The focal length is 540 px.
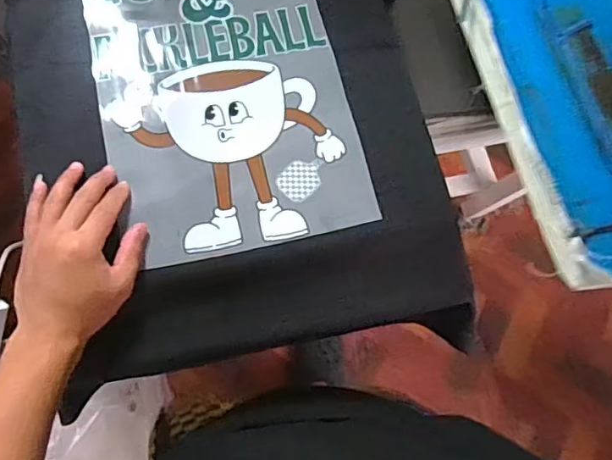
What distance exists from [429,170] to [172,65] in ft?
0.92

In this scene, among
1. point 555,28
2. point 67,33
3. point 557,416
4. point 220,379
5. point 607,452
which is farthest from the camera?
point 607,452

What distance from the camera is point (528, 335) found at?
4.824ft

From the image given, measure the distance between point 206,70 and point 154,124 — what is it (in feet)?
0.27

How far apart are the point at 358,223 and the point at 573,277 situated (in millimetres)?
173

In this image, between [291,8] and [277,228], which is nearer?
[277,228]

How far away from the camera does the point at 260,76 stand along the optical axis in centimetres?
54.4

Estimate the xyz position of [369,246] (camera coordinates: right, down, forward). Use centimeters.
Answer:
(5.7, 1.4, 54.4)

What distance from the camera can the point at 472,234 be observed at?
1420 mm

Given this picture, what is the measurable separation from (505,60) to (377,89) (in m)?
0.13

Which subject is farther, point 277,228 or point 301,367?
point 301,367

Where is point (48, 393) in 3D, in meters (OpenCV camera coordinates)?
(-0.193, 0.121, 0.395)

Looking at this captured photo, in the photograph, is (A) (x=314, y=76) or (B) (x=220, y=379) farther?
(B) (x=220, y=379)

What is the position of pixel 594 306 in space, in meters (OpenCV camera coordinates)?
(0.703, 0.176, 1.519)

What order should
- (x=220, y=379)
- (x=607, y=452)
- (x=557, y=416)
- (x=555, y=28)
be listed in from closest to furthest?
(x=555, y=28)
(x=220, y=379)
(x=557, y=416)
(x=607, y=452)

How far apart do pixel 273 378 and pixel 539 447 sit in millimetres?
596

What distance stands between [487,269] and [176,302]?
1.10m

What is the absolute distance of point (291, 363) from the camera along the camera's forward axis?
1282 mm

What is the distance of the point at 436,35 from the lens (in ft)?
2.22

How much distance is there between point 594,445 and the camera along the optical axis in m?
1.49

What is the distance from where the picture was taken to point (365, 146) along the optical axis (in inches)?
21.38

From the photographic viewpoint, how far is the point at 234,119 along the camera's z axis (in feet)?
1.73

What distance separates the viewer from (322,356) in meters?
1.29
